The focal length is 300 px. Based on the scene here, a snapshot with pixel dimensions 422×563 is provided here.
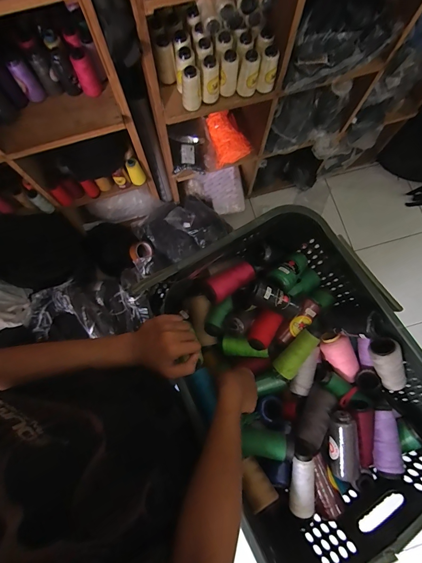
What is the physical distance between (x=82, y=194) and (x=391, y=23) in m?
1.04

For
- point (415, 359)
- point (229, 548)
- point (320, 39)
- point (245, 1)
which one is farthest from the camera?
point (320, 39)

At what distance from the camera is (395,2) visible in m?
0.77

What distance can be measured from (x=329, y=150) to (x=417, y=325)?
864 millimetres

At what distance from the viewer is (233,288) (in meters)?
0.60

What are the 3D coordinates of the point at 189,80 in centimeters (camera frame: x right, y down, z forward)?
(-5.3, -49.1, 73.9)

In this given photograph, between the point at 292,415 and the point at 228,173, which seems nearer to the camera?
the point at 292,415

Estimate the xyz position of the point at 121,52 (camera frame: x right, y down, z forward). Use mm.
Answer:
(-189, -483, 638)

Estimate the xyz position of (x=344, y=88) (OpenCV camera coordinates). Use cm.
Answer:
(42.1, -60.9, 95.5)

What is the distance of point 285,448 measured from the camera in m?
0.53

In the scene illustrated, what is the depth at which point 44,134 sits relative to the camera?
79.3 centimetres

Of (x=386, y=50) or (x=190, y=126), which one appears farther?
(x=190, y=126)

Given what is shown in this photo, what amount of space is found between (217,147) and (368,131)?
0.57m

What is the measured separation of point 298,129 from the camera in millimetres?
1028

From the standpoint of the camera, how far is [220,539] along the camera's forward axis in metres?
0.33

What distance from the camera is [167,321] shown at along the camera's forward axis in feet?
1.59

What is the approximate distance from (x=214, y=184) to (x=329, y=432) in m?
1.07

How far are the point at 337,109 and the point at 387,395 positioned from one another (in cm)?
92.0

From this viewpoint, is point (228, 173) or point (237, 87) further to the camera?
point (228, 173)

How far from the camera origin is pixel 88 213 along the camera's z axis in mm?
1283

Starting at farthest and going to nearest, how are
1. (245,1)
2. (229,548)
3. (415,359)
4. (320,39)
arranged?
(320,39) → (245,1) → (415,359) → (229,548)

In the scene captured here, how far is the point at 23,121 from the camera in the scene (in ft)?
2.58

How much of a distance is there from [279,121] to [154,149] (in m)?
0.44
